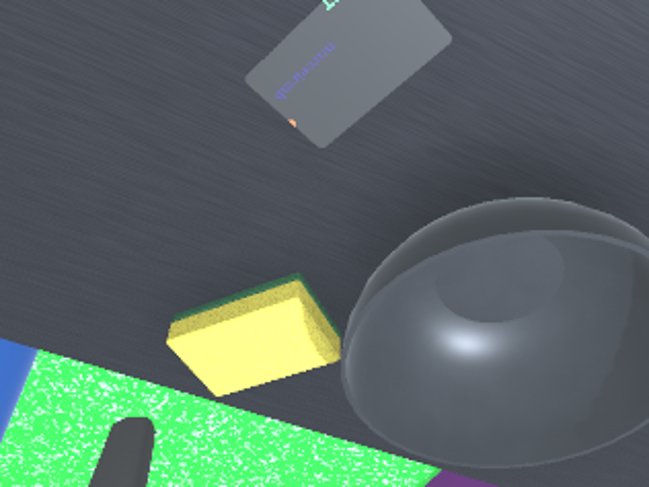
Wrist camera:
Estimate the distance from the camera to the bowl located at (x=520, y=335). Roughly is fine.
46 cm, roughly.
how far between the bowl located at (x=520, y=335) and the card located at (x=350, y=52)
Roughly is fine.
It's about 21 cm.
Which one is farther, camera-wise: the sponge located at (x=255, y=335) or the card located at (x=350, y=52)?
The sponge is the more distant one.
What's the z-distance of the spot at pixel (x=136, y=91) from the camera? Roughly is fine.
37 cm.
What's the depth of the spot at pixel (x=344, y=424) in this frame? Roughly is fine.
It's about 54 cm away.
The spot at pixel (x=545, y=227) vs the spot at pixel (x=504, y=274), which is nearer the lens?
It looks like the spot at pixel (x=545, y=227) is nearer.
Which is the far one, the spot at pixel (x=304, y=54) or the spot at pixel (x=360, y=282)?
The spot at pixel (x=360, y=282) sits farther back.
